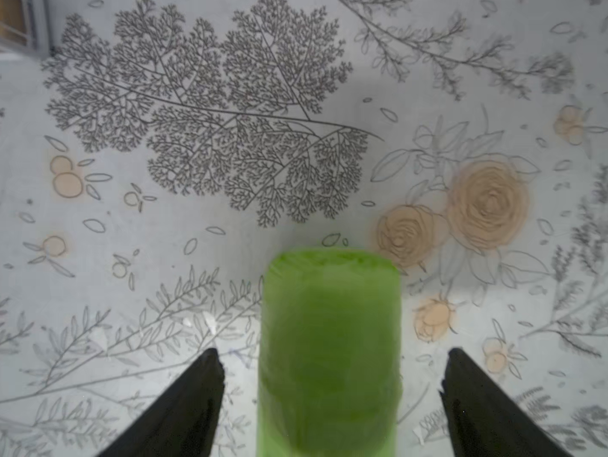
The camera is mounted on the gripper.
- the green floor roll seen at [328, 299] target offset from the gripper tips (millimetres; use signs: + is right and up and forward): -2, +26, +1
